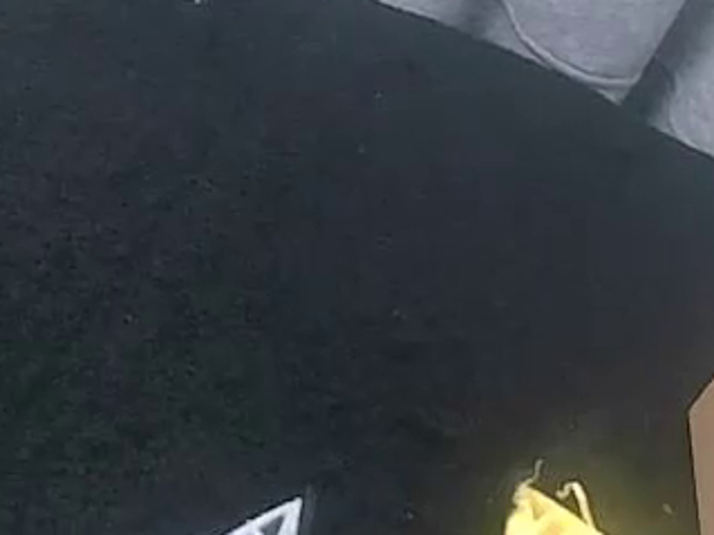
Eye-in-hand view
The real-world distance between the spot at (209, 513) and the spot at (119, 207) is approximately 100 millimeters.
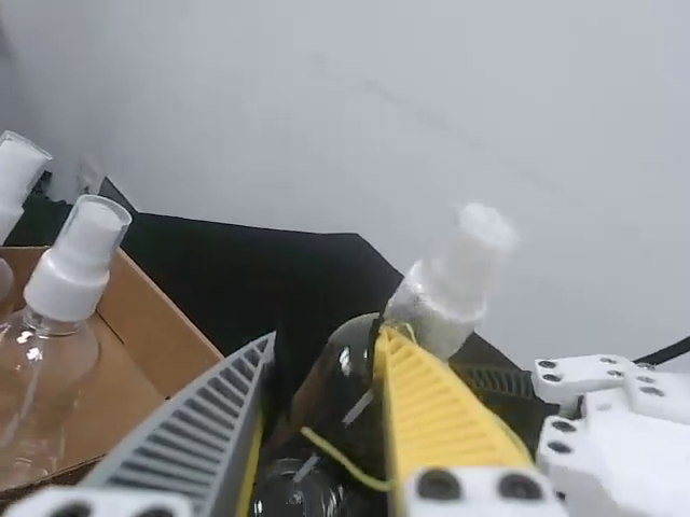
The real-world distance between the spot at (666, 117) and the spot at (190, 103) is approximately 854 millimeters.
